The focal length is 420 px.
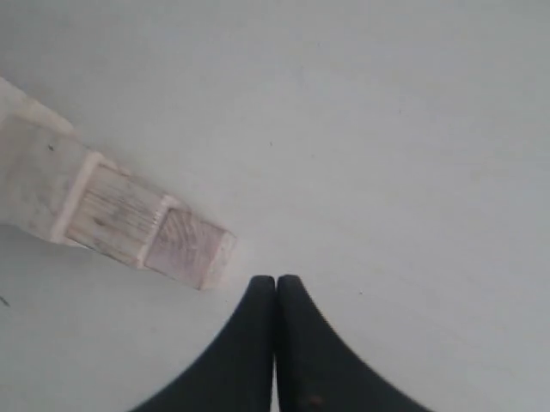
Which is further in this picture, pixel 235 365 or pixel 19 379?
pixel 19 379

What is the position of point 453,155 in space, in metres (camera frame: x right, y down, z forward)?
(0.124, -0.023, 0.293)

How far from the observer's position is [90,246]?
255mm

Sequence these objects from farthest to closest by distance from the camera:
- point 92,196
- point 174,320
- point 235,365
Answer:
point 174,320
point 92,196
point 235,365

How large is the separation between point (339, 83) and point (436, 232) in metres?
0.12

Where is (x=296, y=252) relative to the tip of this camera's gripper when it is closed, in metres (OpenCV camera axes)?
(0.014, 0.010, 0.172)

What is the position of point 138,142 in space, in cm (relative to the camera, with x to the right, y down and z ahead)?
(-10.0, -3.5, 31.6)

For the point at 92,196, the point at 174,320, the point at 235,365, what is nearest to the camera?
the point at 235,365

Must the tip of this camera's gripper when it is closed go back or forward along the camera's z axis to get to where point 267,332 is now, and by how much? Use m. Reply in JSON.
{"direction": "back", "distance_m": 0.033}

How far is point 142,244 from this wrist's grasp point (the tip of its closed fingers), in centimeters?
15.3

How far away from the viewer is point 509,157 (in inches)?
11.40

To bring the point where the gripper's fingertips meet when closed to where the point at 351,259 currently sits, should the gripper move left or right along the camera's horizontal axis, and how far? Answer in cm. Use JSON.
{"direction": "right", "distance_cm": 5.1}

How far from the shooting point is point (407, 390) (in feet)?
0.88

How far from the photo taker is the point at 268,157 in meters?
0.30

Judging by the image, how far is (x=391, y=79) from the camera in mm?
307

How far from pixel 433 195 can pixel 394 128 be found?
0.177 ft

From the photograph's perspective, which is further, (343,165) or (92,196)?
(343,165)

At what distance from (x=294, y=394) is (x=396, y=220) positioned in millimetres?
234

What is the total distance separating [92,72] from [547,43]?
334 mm

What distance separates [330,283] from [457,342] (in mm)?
87

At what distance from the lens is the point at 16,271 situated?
1.021ft

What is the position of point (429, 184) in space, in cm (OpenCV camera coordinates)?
(10.7, -0.4, 29.2)

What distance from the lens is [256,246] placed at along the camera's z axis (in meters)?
0.30

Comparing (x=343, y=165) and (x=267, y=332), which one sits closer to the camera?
(x=267, y=332)

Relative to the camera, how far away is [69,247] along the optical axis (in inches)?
12.20

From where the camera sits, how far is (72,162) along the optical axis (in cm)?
25.2

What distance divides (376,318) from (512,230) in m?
0.11
